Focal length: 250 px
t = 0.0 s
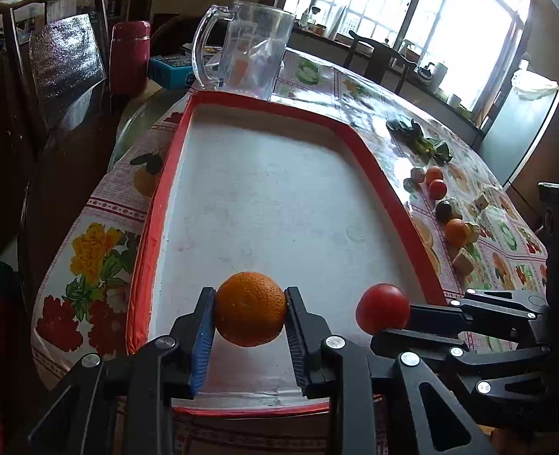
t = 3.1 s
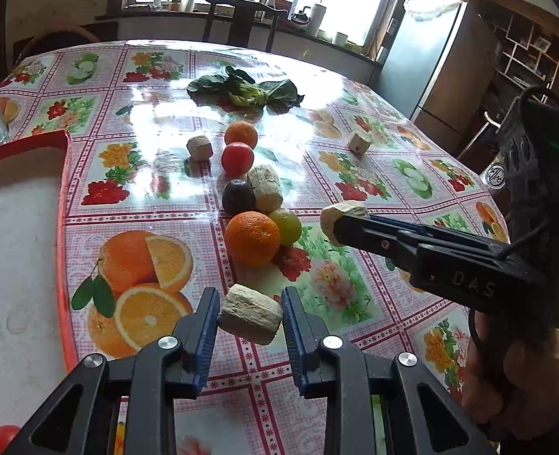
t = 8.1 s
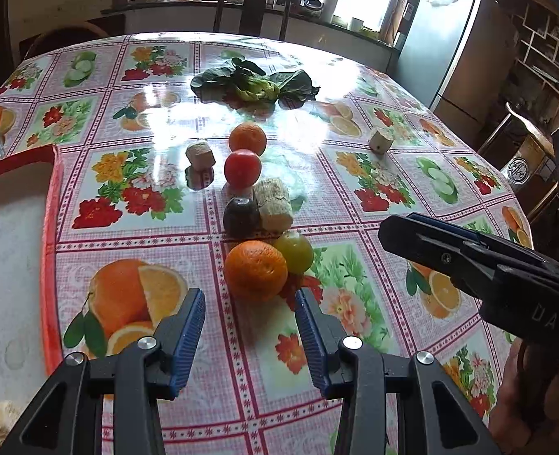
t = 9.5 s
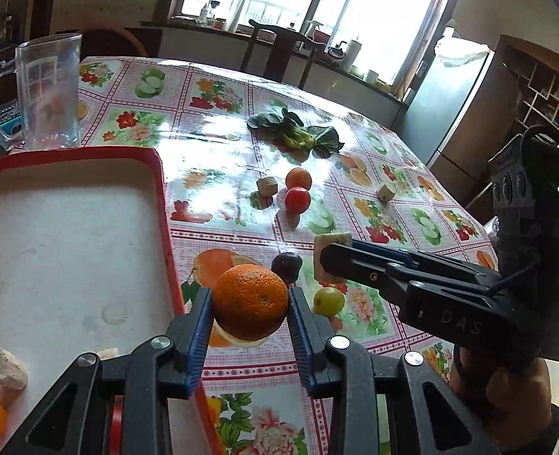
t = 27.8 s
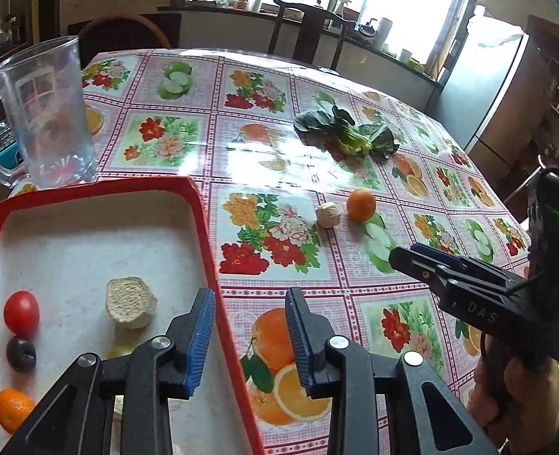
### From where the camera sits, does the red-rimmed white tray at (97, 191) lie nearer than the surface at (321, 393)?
No.

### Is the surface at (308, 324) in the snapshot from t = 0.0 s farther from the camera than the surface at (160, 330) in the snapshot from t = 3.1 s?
No.

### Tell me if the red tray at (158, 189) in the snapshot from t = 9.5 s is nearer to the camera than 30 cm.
Yes.

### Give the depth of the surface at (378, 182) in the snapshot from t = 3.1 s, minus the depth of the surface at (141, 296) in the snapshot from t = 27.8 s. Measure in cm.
18.5 cm.

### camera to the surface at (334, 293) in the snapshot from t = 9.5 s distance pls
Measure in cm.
21.6 cm.

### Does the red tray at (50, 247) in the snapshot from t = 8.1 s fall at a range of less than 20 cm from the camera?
Yes.

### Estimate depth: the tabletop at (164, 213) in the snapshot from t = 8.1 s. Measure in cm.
17.4 cm.

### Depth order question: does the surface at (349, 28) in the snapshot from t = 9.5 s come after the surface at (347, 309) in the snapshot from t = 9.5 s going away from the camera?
Yes.

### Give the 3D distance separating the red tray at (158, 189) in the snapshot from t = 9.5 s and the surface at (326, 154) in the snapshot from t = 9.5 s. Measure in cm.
31.8 cm.

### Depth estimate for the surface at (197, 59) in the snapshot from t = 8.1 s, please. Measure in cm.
32.0 cm.

